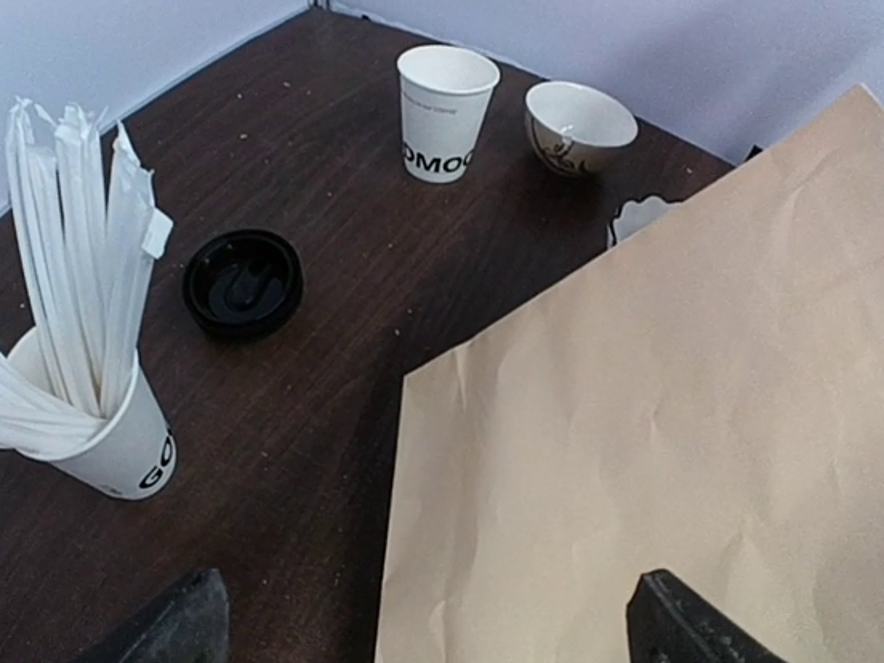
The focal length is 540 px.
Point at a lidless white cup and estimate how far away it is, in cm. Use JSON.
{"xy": [447, 82], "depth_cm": 44.8}
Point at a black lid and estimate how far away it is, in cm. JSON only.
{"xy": [244, 279], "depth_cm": 39.2}
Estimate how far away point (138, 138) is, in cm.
51.3
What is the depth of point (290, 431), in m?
0.35
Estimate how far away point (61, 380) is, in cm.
25.9
